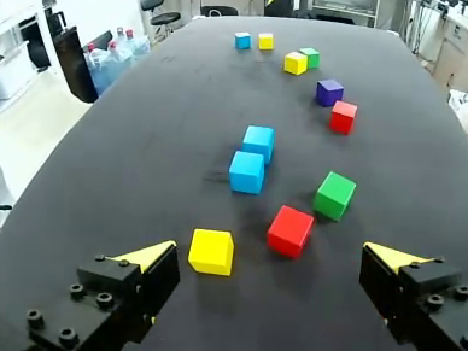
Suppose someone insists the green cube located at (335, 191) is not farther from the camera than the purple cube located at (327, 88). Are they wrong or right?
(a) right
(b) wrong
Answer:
a
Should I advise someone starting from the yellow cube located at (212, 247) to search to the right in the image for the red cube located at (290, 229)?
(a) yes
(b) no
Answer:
a
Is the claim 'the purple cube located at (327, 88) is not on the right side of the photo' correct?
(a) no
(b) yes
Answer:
a
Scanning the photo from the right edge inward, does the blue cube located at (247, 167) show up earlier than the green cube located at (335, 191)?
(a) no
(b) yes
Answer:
a
